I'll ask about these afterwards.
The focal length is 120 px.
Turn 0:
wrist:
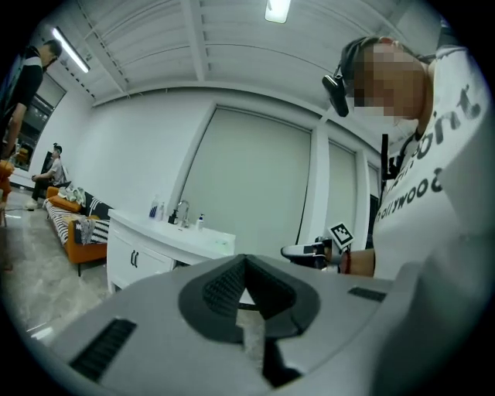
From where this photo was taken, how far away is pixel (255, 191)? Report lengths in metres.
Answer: 1.39
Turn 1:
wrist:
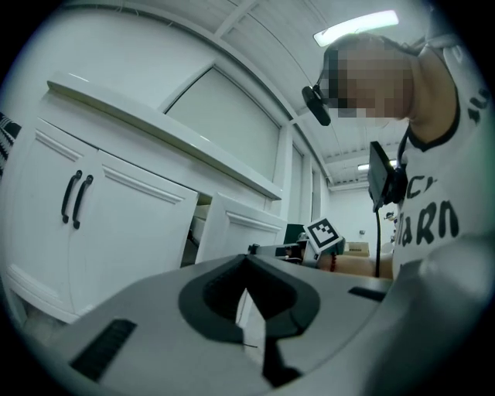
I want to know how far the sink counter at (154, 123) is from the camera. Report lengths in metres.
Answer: 0.21
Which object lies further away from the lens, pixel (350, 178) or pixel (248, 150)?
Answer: pixel (350, 178)
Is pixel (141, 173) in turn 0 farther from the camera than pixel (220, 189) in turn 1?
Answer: yes
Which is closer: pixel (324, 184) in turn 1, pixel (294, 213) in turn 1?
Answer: pixel (294, 213) in turn 1
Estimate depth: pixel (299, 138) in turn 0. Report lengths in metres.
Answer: 1.56
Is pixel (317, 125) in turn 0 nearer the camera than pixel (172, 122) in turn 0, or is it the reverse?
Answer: pixel (172, 122) in turn 0
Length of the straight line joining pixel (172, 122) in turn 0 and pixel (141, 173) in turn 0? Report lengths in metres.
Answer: 0.79
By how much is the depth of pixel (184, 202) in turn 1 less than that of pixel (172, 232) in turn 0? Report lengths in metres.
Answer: 0.47
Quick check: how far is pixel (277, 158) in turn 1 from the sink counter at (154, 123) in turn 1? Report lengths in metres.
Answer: 1.82
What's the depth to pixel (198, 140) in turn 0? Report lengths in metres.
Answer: 1.37
